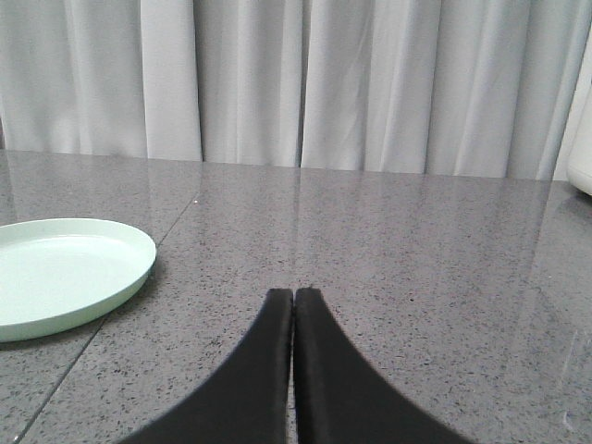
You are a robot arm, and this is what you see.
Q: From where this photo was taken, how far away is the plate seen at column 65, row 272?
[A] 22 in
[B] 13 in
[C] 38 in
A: [B] 13 in
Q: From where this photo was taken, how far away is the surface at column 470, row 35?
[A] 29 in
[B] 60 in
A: [A] 29 in
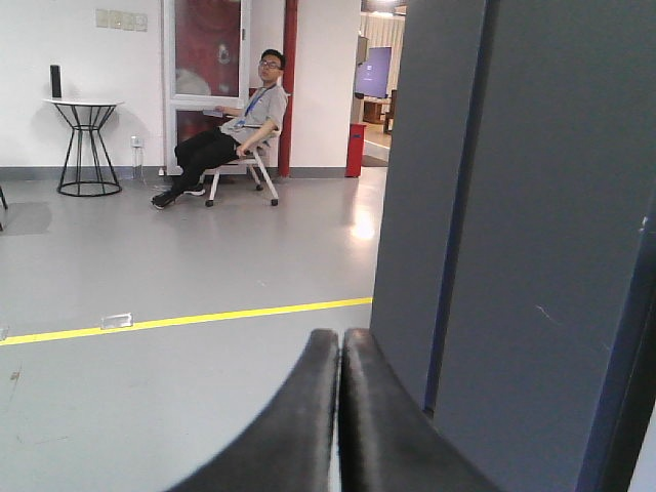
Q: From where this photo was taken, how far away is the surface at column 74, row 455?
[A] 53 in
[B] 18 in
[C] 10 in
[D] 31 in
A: [A] 53 in
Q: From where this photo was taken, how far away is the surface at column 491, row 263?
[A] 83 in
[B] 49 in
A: [B] 49 in
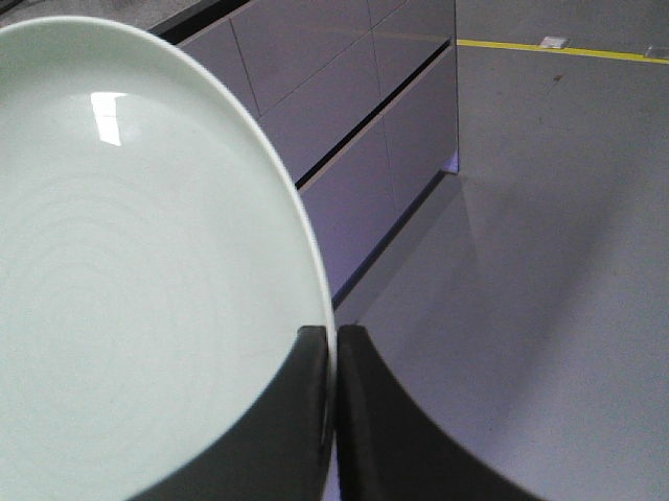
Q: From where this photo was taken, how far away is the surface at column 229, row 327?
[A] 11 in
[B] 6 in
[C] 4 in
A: [B] 6 in
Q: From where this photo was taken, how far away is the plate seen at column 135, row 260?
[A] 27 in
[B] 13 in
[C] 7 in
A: [C] 7 in
